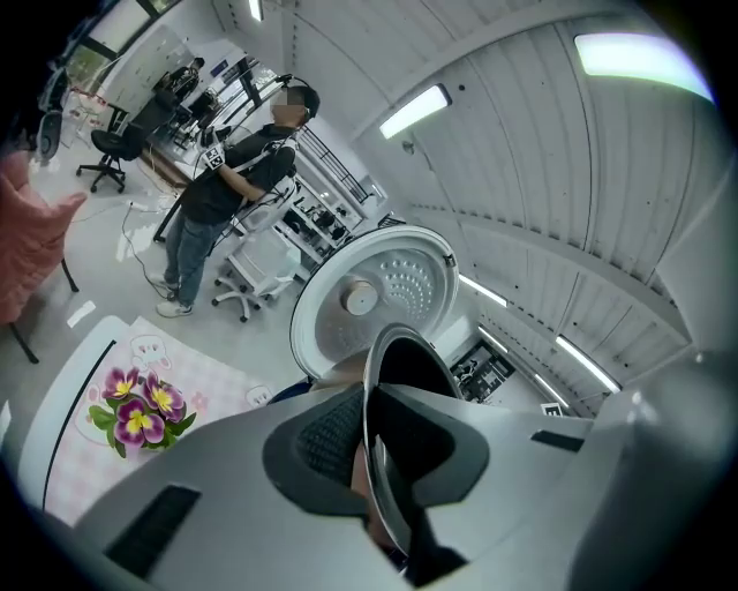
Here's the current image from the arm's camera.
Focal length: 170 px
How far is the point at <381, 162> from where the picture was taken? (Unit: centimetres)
Around 302.3 centimetres
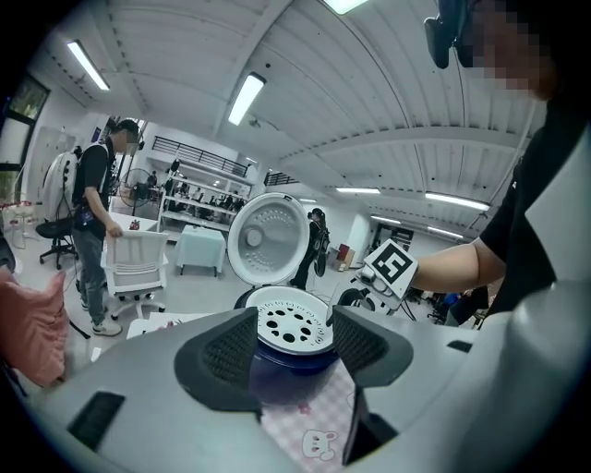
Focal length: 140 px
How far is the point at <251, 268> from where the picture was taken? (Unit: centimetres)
Around 36.7 centimetres
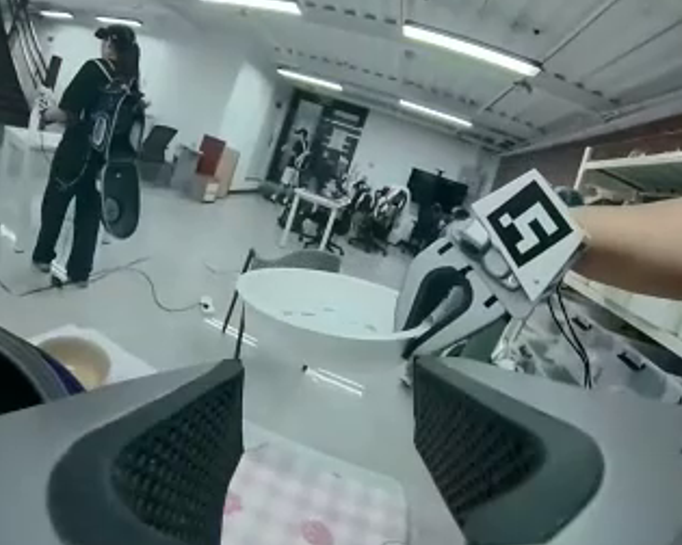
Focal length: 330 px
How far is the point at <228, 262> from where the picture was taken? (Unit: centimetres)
Around 302.7 centimetres
